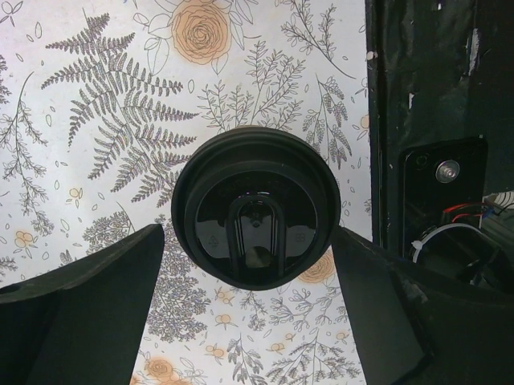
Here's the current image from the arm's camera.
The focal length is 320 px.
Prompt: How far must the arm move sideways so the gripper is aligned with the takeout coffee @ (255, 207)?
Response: 0.4 centimetres to the right

